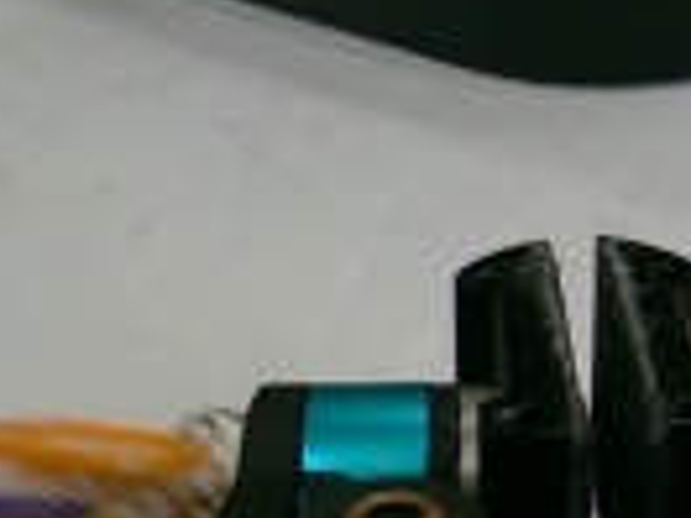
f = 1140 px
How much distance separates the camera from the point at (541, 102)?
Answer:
About 262 mm.
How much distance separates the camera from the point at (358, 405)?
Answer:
About 95 mm.
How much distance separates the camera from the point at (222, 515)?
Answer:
About 87 mm.
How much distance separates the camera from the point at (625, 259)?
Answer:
About 109 mm.
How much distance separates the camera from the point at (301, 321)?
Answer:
About 222 mm.
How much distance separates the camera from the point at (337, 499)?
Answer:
About 76 mm.
